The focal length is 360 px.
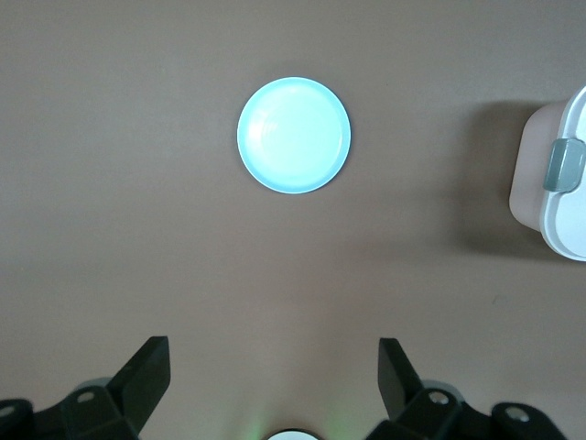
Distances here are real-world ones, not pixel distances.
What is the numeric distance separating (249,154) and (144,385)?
1.644 feet

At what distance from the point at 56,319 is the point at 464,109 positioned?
0.83m

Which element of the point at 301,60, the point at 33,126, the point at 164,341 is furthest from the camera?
the point at 33,126

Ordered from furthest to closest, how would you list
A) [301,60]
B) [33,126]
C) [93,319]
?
[93,319] > [33,126] > [301,60]

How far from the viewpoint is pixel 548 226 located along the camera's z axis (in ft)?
1.49

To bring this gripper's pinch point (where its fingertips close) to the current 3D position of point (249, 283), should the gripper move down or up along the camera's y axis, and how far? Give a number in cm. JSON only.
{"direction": "down", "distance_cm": 4.7}

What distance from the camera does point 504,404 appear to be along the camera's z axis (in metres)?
0.10

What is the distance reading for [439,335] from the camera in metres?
0.65

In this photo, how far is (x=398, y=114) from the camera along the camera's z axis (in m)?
0.58

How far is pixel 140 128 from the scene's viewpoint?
0.60 m

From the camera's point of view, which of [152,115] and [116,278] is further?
[116,278]

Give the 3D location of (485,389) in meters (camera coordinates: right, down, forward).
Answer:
(0.359, 0.313, 0.666)

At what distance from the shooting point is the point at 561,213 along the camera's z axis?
44.3 cm

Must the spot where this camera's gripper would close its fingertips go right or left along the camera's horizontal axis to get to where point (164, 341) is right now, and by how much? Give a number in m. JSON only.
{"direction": "left", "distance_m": 0.046}

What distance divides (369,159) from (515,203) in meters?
0.24

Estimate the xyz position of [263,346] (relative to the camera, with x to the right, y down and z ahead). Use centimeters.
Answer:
(-6.2, 23.1, 67.1)

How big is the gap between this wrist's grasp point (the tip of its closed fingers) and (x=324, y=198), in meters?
0.47

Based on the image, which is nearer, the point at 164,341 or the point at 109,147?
the point at 164,341

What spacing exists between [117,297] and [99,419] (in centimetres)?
64.6

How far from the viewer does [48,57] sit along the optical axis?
1.934 feet

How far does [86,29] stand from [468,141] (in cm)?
65.6

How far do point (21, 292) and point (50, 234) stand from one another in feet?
0.45

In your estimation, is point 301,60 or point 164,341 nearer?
point 164,341

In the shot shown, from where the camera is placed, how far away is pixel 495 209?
0.60 metres

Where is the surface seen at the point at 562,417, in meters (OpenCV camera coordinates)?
(0.506, 0.367, 0.669)

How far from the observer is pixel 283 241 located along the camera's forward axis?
631 millimetres

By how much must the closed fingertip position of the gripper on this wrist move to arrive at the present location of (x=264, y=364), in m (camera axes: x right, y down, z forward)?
(-0.051, 0.207, 0.514)
